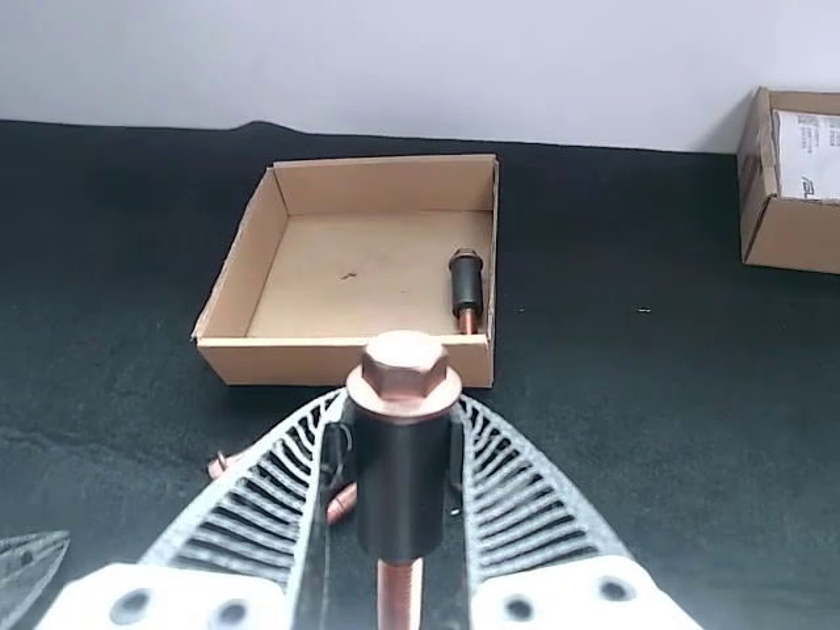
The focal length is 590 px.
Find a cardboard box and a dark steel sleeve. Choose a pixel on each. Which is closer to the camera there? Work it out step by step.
Cardboard box: at (343, 248), depth: about 40.7 cm
Dark steel sleeve: at (400, 458), depth: about 11.8 cm
Depths: 11.8 < 40.7
Closer: dark steel sleeve
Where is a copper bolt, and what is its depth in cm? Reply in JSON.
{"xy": [398, 580], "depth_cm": 13.6}
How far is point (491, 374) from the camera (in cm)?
31.6
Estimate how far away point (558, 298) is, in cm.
35.9
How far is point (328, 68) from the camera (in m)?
0.458
